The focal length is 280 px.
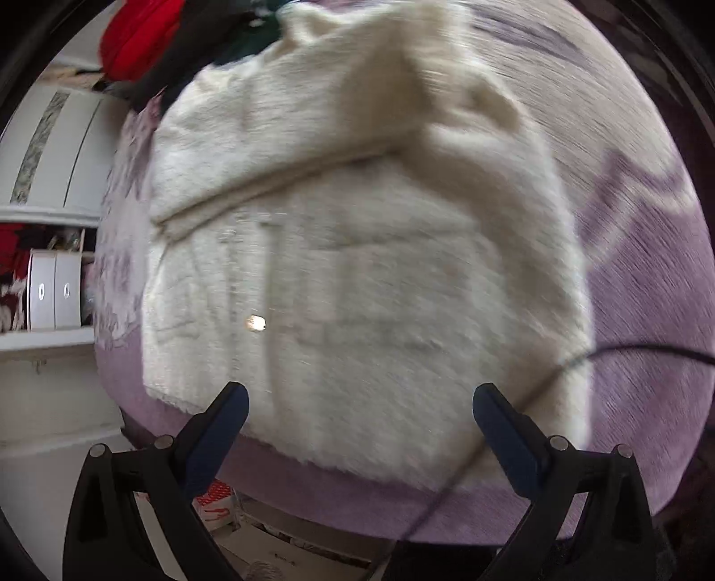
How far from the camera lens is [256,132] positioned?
20.1 centimetres

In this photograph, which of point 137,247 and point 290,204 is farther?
point 137,247

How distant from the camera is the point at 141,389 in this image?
409 millimetres

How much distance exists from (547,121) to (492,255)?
0.13 metres

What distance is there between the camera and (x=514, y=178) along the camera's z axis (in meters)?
0.14

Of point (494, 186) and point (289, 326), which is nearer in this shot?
point (494, 186)

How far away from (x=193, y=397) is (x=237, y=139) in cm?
28.7

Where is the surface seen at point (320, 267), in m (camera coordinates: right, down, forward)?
(-0.029, -0.025, 0.207)

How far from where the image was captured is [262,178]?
21.9 cm

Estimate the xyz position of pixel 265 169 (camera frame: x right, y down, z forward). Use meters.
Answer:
(-0.081, -0.115, 0.211)

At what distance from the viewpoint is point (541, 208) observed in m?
0.14

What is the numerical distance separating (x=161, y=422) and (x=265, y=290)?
1.280ft

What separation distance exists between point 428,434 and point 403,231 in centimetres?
14.5

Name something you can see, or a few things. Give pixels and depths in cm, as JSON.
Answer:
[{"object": "fluffy white sweater", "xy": [349, 267], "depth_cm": 19.8}]

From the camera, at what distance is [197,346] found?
271 millimetres

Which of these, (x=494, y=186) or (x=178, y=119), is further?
(x=178, y=119)

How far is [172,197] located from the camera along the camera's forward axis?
0.856 feet

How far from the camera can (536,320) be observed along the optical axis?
0.14 metres
